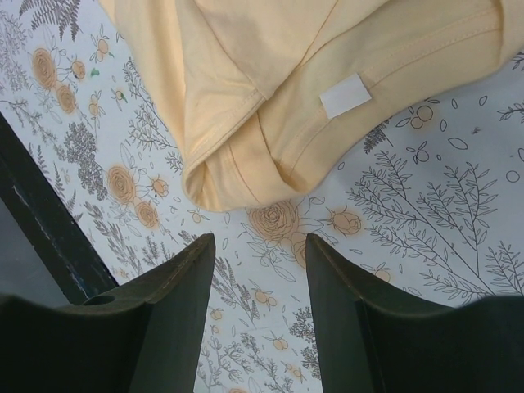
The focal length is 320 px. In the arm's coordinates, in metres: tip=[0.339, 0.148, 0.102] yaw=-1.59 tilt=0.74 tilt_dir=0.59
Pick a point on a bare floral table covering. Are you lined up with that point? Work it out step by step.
Bare floral table covering: at (419, 205)
Where the gripper would land if it went straight down: (320, 195)
Gap right in the picture: about 0.063 m
Gap up in the picture: about 0.001 m
Picture right, in the arm's axes = (cos(yaw), sin(yaw)) = (cos(-1.59), sin(-1.59)) = (-0.019, -1.000)
Picture up, in the arm's axes = (-sin(yaw), cos(yaw)) = (1.000, -0.019)
Move = gap right * picture right + gap up * picture up = 0.063 * (-0.019, -1.000) + 0.001 * (1.000, -0.019) = (0.000, -0.063) m
Goal = tip + move = (0.339, 0.148) + (0.000, -0.063) = (0.339, 0.085) m
Distance to move = sqrt(0.000^2 + (-0.063)^2) = 0.063 m
Lined up (within 0.02 m)? 0.063 >= 0.02, so no
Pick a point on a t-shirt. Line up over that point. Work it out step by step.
T-shirt: at (235, 71)
Where the gripper would land if it went straight down: (320, 195)
Gap right in the picture: about -0.047 m
Gap up in the picture: about 0.079 m
Picture right, in the arm's axes = (cos(yaw), sin(yaw)) = (cos(-1.59), sin(-1.59)) = (-0.019, -1.000)
Picture up, in the arm's axes = (-sin(yaw), cos(yaw)) = (1.000, -0.019)
Move = gap right * picture right + gap up * picture up = -0.047 * (-0.019, -1.000) + 0.079 * (1.000, -0.019) = (0.080, 0.045) m
Goal = tip + move = (0.339, 0.148) + (0.080, 0.045) = (0.419, 0.193) m
Distance to move = sqrt(0.080^2 + 0.045^2) = 0.092 m
Lined up already (within 0.02 m)? 0.092 >= 0.02, so no
